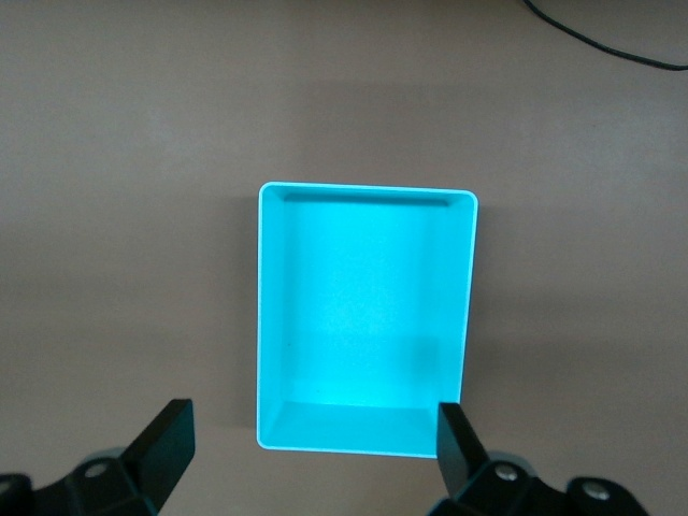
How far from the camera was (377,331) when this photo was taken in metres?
0.564

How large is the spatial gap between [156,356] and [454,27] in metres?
0.585

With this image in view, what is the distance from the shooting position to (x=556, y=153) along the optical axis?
0.525 metres

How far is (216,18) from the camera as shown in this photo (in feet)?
1.688

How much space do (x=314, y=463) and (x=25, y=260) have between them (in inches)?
19.42

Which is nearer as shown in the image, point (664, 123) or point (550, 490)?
point (550, 490)

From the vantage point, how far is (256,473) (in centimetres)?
60.3

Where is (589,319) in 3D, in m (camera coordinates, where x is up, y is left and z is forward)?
(-0.081, -0.325, 0.553)

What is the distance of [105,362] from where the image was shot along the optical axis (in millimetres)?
583

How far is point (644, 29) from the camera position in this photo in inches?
19.73

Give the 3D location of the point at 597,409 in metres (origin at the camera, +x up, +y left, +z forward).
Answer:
(-0.207, -0.347, 0.571)

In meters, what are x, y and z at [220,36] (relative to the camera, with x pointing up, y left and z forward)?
(0.281, 0.158, 0.517)

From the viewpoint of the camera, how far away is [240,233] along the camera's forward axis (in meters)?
0.553

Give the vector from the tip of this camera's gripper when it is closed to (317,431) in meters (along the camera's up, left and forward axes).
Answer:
(-0.158, 0.026, 0.362)

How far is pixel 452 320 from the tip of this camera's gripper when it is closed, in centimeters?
36.4

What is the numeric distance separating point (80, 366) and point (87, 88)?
0.378 m

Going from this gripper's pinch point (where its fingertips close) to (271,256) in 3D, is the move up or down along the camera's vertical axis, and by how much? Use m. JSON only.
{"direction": "up", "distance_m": 0.064}

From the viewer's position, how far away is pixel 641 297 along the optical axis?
1.793 ft

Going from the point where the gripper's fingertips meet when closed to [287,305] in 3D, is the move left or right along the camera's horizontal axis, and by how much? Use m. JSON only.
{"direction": "left", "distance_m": 0.068}

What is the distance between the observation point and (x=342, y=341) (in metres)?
0.568

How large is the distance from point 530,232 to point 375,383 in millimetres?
289

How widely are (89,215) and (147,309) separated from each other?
147 millimetres

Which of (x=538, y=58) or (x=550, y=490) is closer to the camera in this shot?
(x=550, y=490)

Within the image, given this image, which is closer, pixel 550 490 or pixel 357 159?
pixel 550 490

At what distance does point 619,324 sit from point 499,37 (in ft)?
1.329
